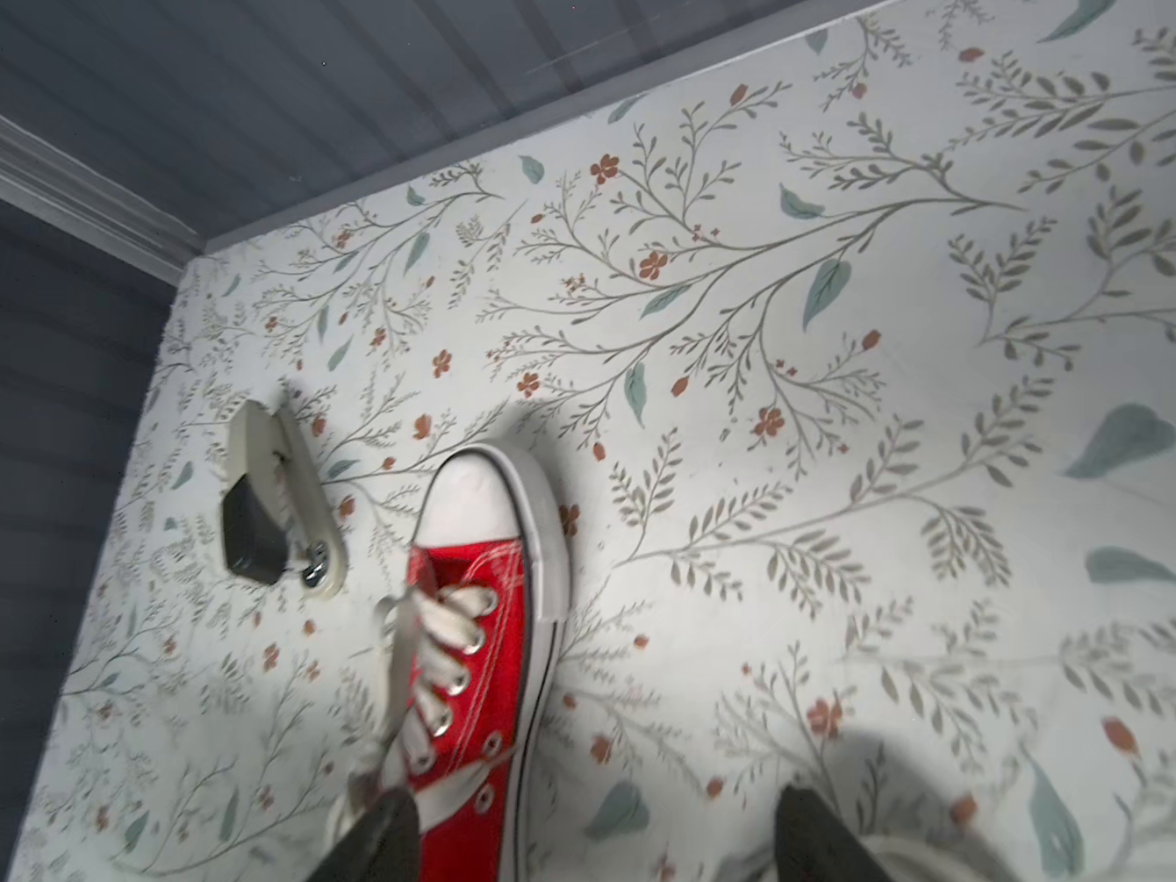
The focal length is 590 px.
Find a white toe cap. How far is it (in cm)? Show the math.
Pixel: (468, 512)
Edges: (457, 456), (468, 543)
Size in the image = √((468 - 457)² + (543 - 456)²) = 88 px
Physical size ≈ 4.0 cm
Distance from the camera = focal length × physical size / size in the image = 590 × 4.0 / 88 = 26.8 cm
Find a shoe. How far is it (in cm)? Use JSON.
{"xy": [474, 622], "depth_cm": 24.9}
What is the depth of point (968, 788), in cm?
19.5
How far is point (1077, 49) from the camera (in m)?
0.23
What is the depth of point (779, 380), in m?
0.26
